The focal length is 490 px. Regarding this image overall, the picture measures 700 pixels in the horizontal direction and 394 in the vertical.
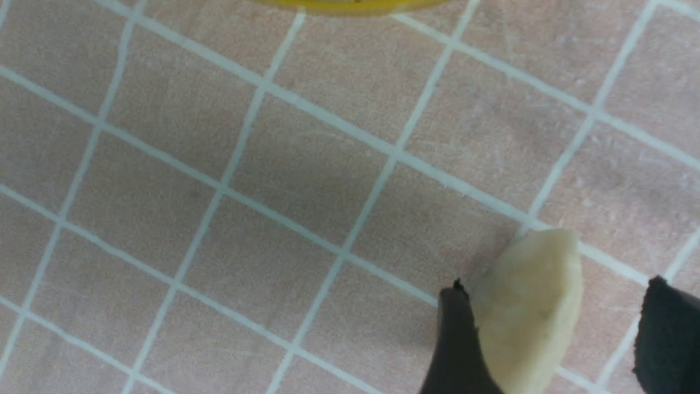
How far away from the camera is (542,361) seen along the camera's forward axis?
150 mm

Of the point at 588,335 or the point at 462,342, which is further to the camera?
the point at 588,335

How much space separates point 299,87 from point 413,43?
40mm

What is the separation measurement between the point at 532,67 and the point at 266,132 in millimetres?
90

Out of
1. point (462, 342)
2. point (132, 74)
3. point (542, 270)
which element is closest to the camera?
point (462, 342)

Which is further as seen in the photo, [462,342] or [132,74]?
[132,74]

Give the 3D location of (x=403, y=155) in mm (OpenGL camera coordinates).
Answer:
(14, 17, -165)

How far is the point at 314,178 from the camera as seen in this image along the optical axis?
0.558 ft

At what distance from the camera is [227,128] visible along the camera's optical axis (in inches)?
6.75

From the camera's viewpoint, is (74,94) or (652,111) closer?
(652,111)

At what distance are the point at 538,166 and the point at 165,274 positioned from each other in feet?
0.44

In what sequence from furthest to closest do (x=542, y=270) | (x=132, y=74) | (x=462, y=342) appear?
(x=132, y=74) → (x=542, y=270) → (x=462, y=342)

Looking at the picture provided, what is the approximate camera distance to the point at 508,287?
0.511 feet

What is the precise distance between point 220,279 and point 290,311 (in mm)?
28

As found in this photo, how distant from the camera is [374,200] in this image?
0.553 feet

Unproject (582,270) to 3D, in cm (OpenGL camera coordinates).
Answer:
(7.3, -2.1, -16.3)

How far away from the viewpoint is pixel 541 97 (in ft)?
0.52

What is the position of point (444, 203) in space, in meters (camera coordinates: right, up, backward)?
(0.028, 0.001, -0.166)

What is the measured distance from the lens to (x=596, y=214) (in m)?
0.16

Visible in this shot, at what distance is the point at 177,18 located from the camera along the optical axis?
169 mm

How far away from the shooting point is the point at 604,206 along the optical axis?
16.1 centimetres

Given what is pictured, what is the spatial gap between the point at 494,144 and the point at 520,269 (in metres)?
0.04

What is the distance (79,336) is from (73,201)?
51 millimetres
